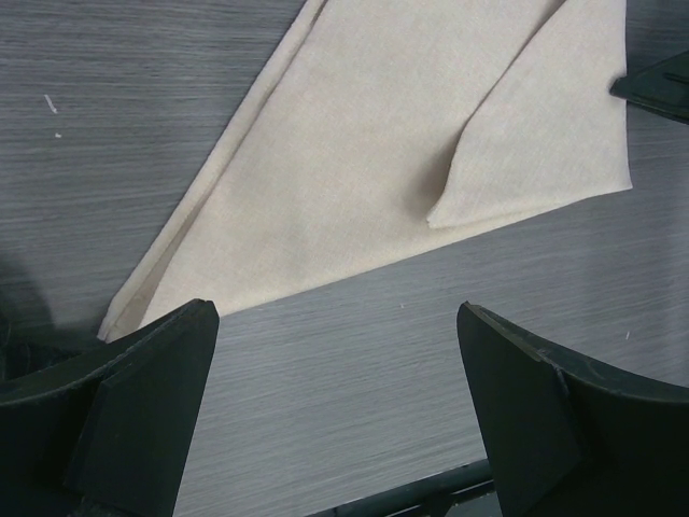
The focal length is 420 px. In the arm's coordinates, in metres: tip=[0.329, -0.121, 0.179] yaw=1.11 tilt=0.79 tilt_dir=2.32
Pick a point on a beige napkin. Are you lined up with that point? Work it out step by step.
Beige napkin: at (405, 128)
Spot straight below the gripper: (260, 254)
Offset right in the image ≈ 0.111 m
Offset up in the image ≈ 0.093 m
Image right, in the arm's axes = (cos(yaw), sin(yaw)) = (cos(1.11), sin(1.11)) = (0.445, 0.896)
Image up, in the arm's axes = (-sin(yaw), cos(yaw)) = (-0.896, 0.445)
Move = offset right × image right + offset up × image up = 0.111 × (0.445, 0.896) + 0.093 × (-0.896, 0.445) = (-0.034, 0.141) m
Target = tip + move = (0.329, -0.121) + (-0.034, 0.141) = (0.295, 0.020) m
Length of the move = √((-0.034)² + 0.141²) = 0.145 m
Lined up (within 0.02 m)? 0.145 ≥ 0.02, so no
